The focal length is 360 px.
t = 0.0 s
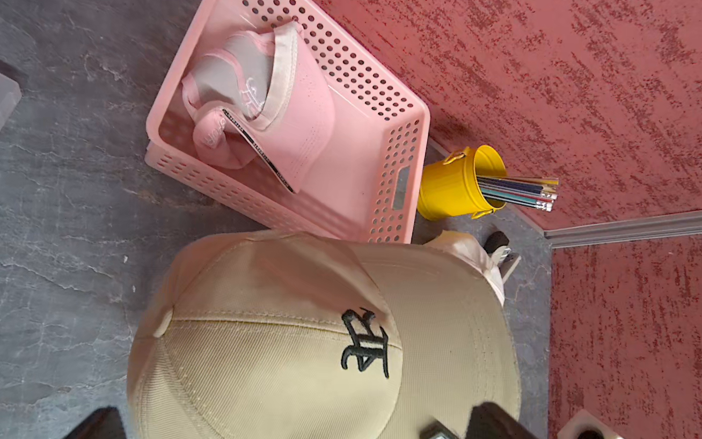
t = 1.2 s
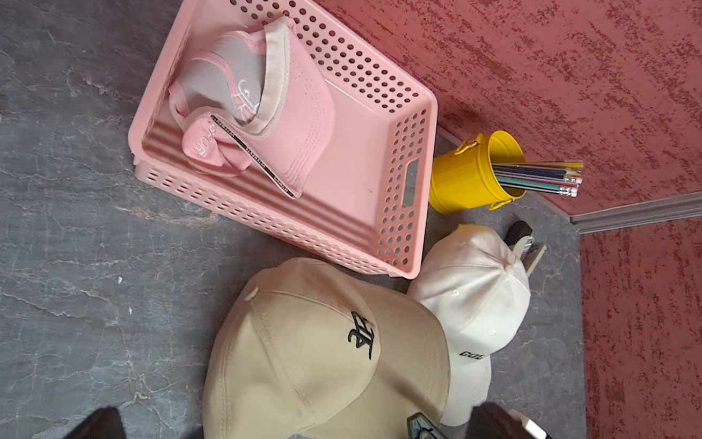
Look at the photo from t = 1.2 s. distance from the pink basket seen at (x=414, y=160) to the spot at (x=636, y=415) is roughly 26 inches
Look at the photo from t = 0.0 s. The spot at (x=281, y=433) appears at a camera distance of 7 inches.
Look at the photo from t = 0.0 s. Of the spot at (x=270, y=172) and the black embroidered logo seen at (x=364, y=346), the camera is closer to the black embroidered logo seen at (x=364, y=346).
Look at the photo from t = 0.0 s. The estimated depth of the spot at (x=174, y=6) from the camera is 16 inches.
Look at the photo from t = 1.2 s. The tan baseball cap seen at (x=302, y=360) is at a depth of 12 inches.
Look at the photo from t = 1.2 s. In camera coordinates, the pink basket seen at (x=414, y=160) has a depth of 20 inches.
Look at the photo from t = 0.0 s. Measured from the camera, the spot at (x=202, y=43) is 16 inches away.
